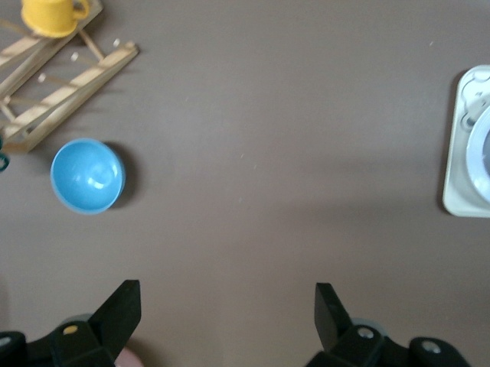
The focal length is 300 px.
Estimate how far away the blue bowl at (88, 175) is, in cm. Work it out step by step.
Actual size ≈ 13.3 cm
Edge pixels: (60, 149), (113, 202)
Apparent size = √((113 − 60)² + (202 − 149)²) = 75 px
Depth = focal length × actual size ÷ apparent size = 300 × 13.3 ÷ 75 = 53.2 cm
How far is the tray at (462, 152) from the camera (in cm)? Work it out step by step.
Actual size ≈ 25.9 cm
Edge pixels: (466, 73), (466, 216)
Apparent size = 216 − 73 = 143 px
Depth = focal length × actual size ÷ apparent size = 300 × 25.9 ÷ 143 = 54.3 cm
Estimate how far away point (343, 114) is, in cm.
54.3
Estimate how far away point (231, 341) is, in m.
0.620
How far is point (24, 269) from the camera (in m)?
0.625
